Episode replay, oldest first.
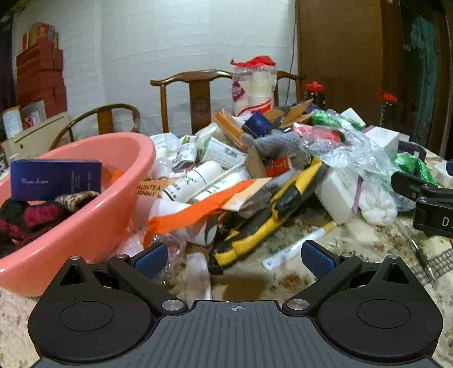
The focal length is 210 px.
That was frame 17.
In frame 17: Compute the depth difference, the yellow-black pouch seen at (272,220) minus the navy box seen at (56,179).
-3.1 in
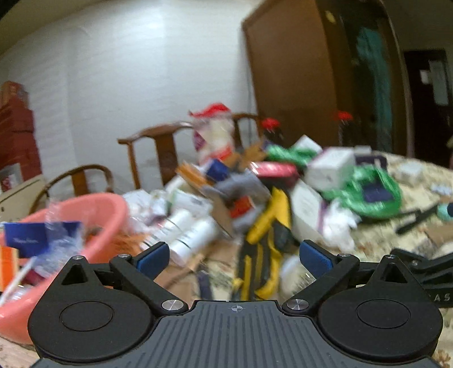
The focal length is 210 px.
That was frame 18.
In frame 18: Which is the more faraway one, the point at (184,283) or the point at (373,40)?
the point at (373,40)
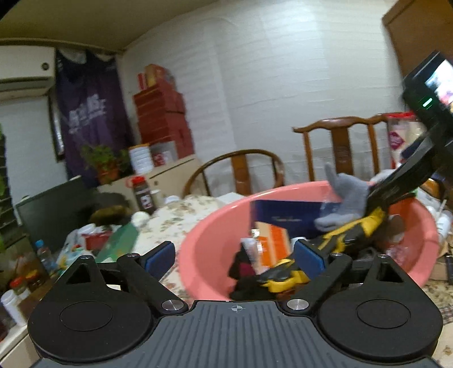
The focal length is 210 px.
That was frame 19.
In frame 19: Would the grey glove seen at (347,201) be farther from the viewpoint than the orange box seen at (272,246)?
yes
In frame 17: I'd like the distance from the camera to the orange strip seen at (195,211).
7.7 in
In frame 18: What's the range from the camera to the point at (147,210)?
17.2 in
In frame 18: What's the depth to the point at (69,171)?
46.6 in
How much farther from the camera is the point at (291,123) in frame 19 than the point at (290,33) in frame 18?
16.6 in
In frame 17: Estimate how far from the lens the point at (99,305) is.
2.0 in
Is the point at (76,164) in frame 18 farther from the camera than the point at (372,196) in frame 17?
yes
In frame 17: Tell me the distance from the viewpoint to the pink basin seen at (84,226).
5.2 in
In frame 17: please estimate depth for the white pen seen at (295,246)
8.6 in
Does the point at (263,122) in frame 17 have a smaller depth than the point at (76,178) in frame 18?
yes
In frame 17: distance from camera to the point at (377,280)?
2.4 in
